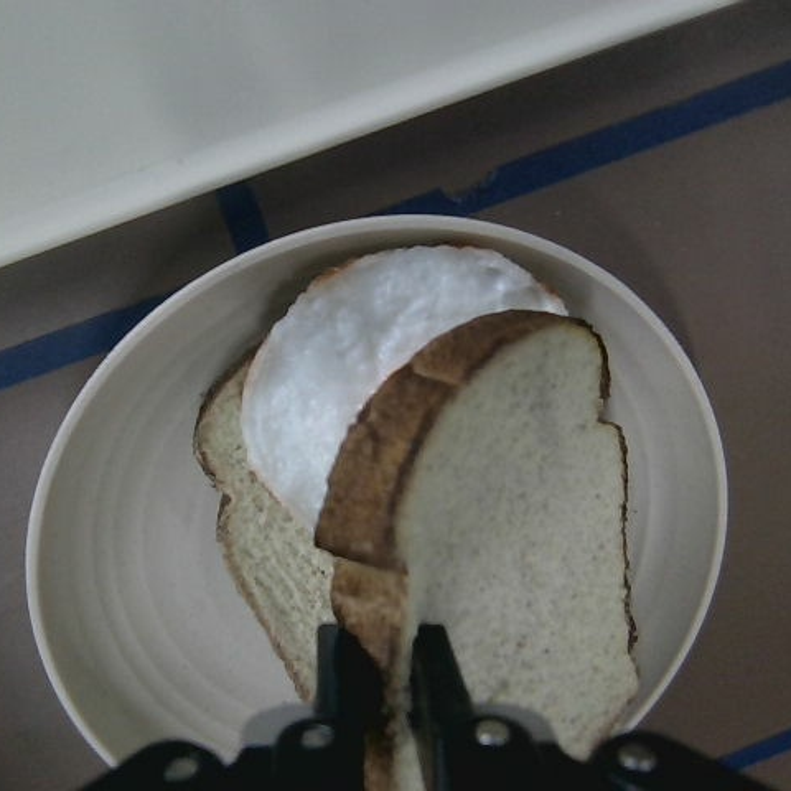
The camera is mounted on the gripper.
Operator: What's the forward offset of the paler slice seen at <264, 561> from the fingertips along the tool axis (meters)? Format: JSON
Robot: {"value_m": 0.055}
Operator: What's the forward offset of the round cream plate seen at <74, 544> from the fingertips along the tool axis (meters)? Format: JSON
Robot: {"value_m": 0.050}
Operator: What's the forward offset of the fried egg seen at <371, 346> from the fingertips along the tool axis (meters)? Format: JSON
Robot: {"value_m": 0.042}
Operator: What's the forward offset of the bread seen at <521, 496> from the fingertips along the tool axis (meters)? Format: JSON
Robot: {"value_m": 0.013}
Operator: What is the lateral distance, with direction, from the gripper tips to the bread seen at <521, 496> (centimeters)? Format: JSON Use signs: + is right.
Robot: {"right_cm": 3.2}
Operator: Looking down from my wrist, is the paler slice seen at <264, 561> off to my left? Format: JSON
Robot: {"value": true}
